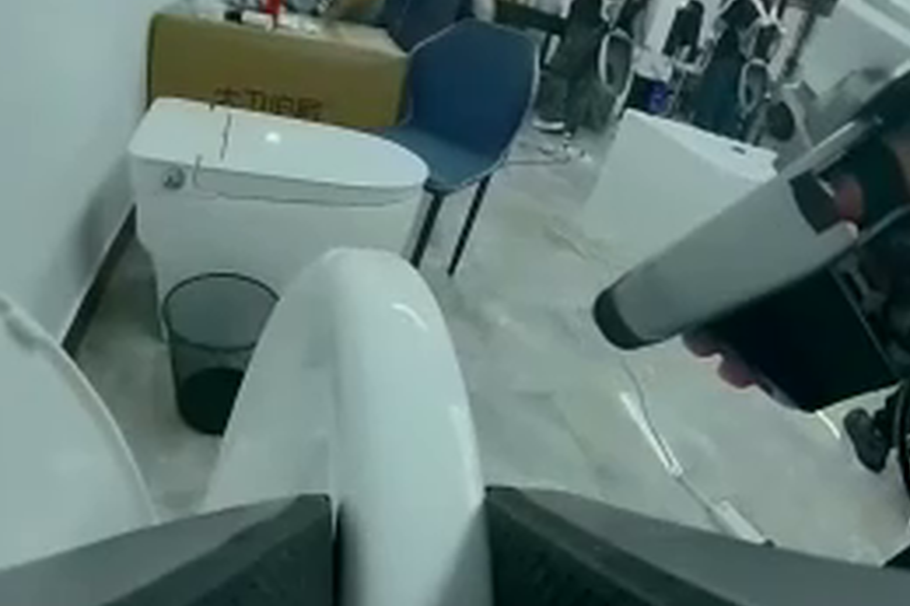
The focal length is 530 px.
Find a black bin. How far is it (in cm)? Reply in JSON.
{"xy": [215, 317], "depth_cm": 109.7}
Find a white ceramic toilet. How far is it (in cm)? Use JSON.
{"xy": [239, 190], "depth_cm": 101.9}
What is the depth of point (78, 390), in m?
0.317
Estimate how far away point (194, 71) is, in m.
1.499
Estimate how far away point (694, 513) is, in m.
1.075
